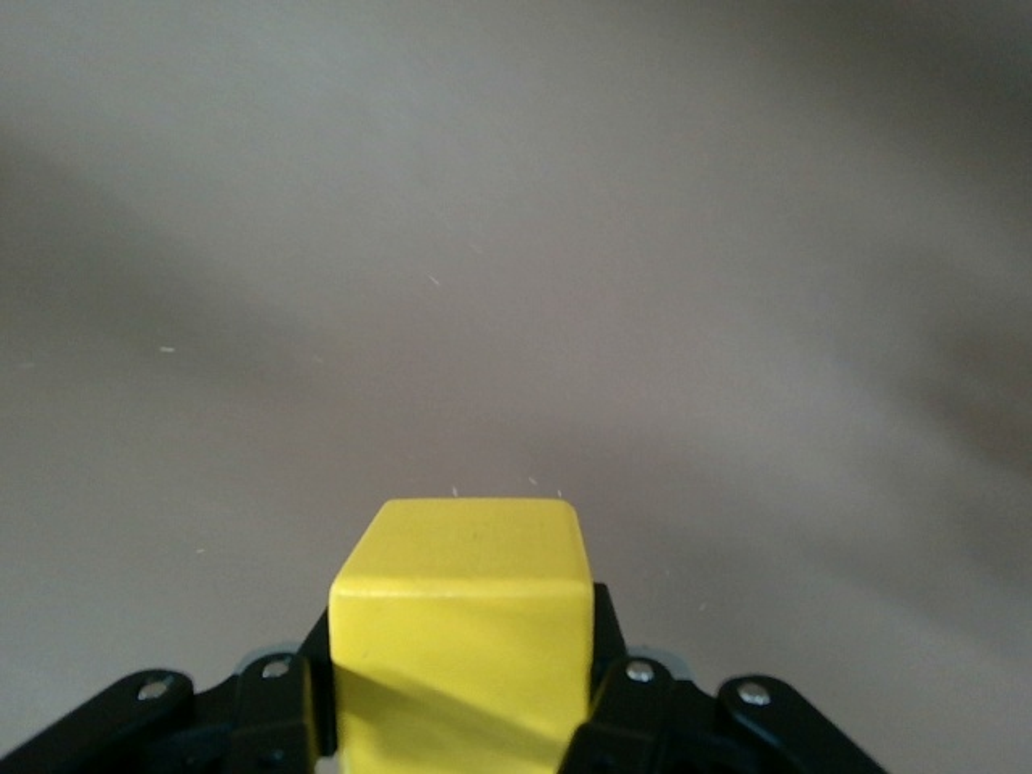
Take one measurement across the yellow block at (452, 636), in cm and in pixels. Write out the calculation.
Actual size ≈ 5.3 cm
Edges: (331, 636), (590, 636)
Size in pixels = 590 − 331 = 259 px
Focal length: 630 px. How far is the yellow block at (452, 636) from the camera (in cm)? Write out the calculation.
Depth = focal length × actual size / size in pixels = 630 × 5.3 / 259 = 12.9 cm
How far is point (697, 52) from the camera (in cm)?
37.2
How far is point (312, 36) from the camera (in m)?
0.38
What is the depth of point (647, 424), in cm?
41.5
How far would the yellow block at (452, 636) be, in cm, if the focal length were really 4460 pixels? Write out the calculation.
Depth = focal length × actual size / size in pixels = 4460 × 5.3 / 259 = 91.3 cm
